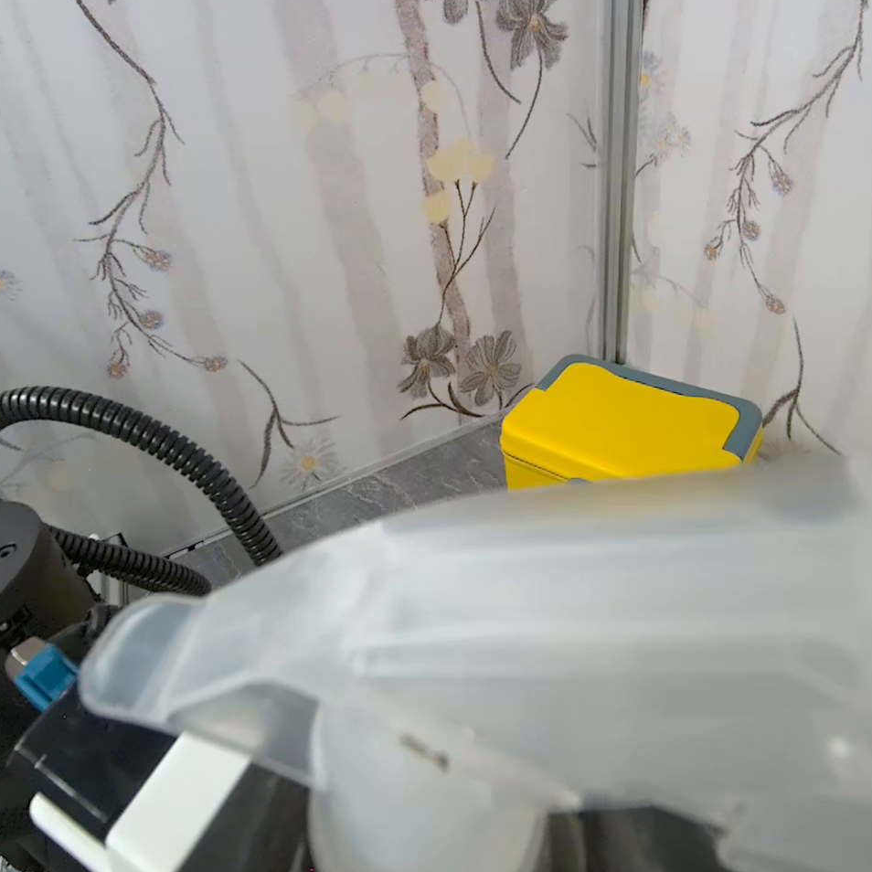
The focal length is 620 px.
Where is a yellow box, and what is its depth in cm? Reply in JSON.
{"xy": [600, 422], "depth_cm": 58.6}
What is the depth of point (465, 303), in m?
0.829
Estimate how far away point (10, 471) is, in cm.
68.4
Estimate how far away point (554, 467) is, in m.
0.574
